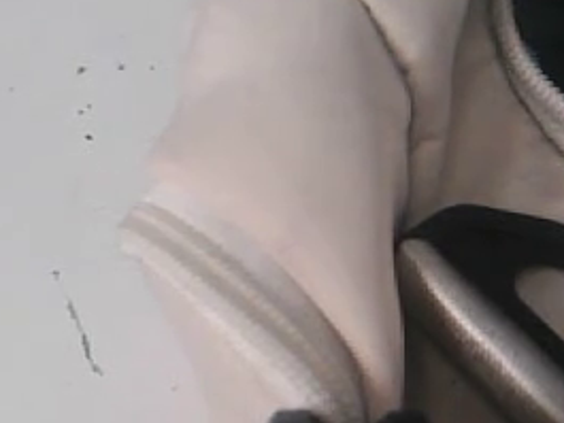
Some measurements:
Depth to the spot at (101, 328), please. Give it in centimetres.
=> 33.3
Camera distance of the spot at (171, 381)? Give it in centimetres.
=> 32.3
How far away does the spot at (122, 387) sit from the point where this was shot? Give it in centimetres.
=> 32.1
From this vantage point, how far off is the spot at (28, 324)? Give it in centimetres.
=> 33.1
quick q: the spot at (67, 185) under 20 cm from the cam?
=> Nope.
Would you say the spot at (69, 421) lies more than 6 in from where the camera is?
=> Yep.
